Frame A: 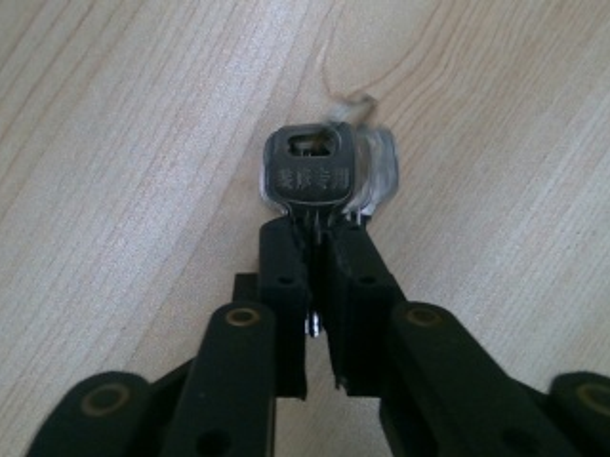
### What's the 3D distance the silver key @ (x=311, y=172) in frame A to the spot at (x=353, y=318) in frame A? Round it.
It's about 3 cm.

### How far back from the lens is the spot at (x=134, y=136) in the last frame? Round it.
Depth: 11 cm.

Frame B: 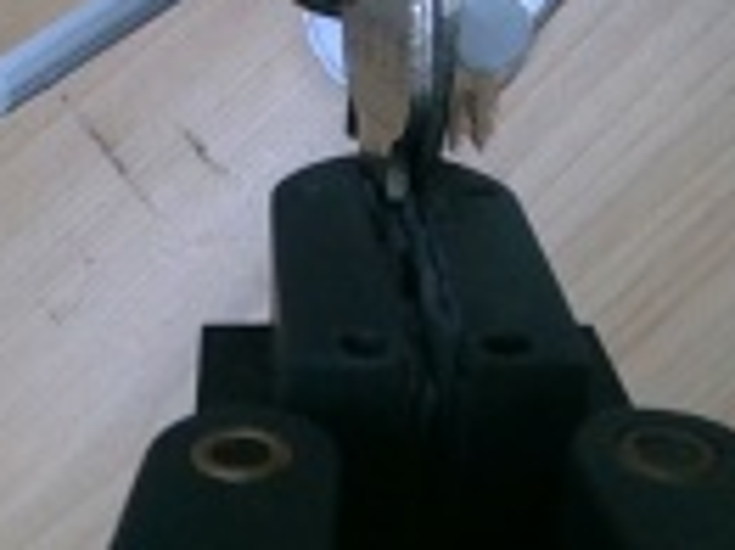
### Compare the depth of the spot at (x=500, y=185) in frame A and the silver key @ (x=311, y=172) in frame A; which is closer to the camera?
The silver key @ (x=311, y=172) in frame A, I think.

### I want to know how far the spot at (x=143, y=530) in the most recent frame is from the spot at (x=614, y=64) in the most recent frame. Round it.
The distance is about 26 cm.

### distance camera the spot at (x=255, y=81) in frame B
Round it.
I'd say 32 cm.

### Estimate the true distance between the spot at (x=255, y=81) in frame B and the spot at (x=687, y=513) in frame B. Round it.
Straight line: 27 cm.

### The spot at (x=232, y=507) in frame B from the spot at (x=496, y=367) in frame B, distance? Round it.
About 2 cm, straight-line.

